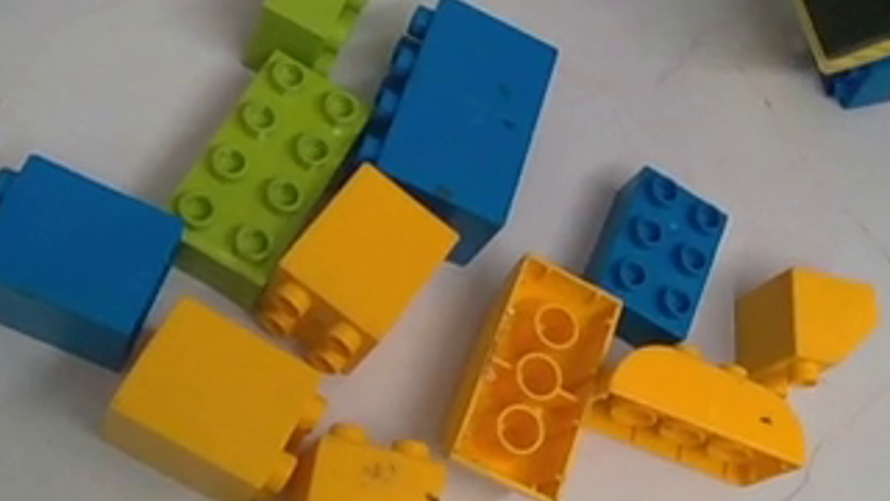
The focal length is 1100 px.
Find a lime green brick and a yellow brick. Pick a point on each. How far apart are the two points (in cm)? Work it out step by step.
Lime green brick: at (251, 193), depth: about 28.2 cm
Yellow brick: at (215, 407), depth: about 24.8 cm
Offset across the image: about 5.1 cm
Depth offset = 28.2 - 24.8 = 3.4 cm
Straight-line distance = sqrt(offset across the image^2 + depth offset^2) = sqrt(5.1^2 + 3.4^2) = 6.1 cm
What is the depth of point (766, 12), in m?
0.410
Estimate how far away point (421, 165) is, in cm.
29.1
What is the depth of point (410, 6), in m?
0.347
